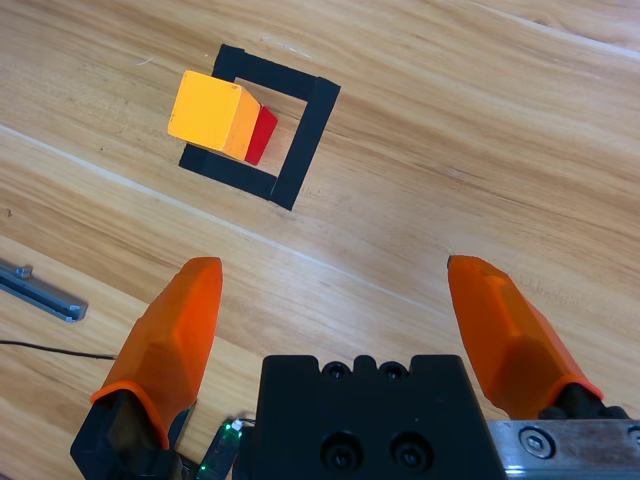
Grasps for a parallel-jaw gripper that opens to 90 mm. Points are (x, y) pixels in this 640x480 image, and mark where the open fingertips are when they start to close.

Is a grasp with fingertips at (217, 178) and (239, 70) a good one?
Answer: Yes

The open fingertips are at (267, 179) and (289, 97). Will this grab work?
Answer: No

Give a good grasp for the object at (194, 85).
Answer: [[204, 164], [236, 79]]

